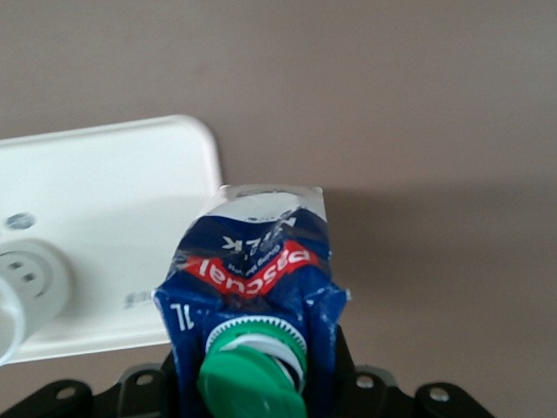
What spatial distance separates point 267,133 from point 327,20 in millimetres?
117

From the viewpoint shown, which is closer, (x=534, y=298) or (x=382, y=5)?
(x=382, y=5)

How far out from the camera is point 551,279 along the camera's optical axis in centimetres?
41.4

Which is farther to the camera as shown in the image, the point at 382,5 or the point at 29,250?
the point at 29,250

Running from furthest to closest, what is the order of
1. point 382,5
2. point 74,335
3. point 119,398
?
point 74,335, point 382,5, point 119,398

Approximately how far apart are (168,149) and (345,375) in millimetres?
322

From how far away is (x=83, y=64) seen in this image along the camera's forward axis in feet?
1.26

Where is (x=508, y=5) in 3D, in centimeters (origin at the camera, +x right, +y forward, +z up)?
(21.1, 36.2, 18.7)

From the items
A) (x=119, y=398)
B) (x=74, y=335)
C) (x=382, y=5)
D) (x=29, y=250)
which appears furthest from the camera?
(x=74, y=335)

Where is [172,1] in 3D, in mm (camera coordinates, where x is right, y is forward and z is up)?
(-96, 371, 189)

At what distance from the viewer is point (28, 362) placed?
17.69 inches

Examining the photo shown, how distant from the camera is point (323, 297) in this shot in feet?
0.44

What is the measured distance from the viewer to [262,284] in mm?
143

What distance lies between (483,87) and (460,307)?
22.3 cm

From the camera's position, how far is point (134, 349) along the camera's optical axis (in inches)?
17.46

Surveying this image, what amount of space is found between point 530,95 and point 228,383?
397 millimetres

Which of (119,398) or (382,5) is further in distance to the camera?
(382,5)

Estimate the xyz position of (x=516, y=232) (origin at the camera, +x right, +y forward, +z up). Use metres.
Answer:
(0.240, 0.405, -0.024)

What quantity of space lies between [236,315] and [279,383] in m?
0.02

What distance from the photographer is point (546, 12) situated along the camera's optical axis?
361 millimetres

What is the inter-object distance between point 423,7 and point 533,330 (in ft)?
1.14

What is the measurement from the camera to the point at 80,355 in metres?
0.45

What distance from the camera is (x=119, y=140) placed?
1.304 ft
